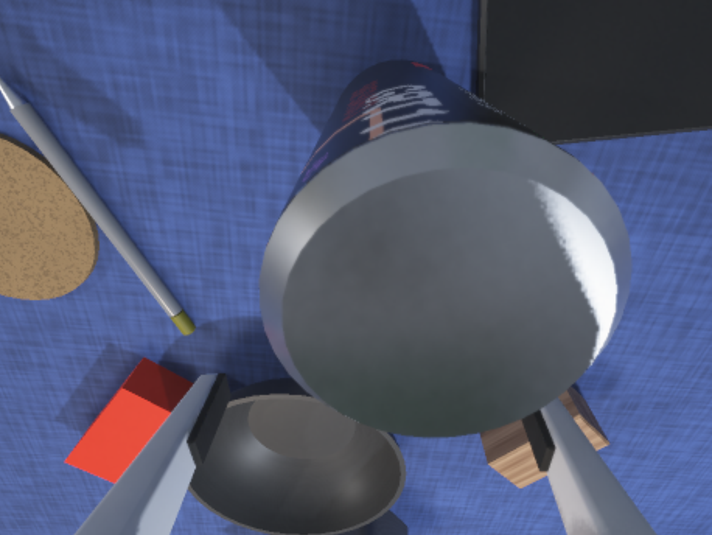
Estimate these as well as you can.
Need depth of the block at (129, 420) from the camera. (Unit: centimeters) Roughly 23.2 centimeters
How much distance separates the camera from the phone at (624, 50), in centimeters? Roughly 14.8 centimeters
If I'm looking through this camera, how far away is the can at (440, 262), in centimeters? Roughly 5.1 centimeters
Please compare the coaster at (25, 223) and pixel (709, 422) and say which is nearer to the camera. The coaster at (25, 223)
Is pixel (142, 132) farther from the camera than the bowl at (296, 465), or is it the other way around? The bowl at (296, 465)
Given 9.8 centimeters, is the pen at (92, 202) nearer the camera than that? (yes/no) No
